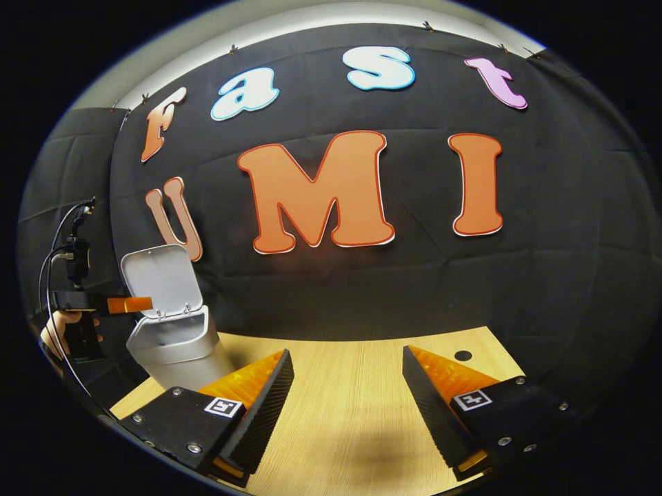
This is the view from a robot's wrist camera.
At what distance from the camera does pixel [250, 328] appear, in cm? 71.8 centimetres
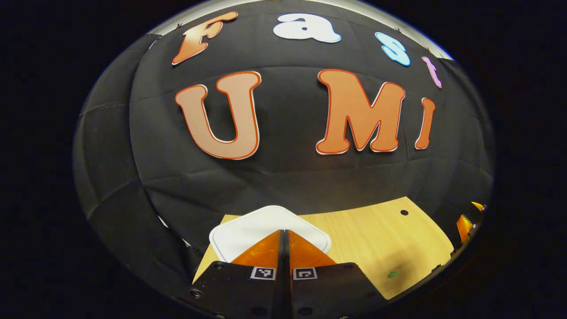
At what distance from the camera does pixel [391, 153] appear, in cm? 47.3 centimetres
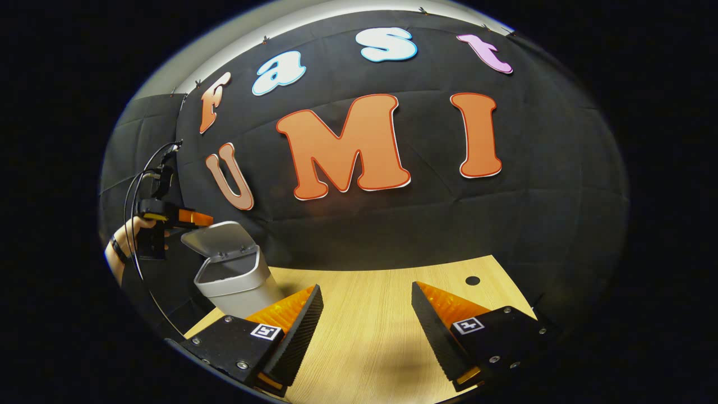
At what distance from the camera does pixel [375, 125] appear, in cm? 44.2 centimetres
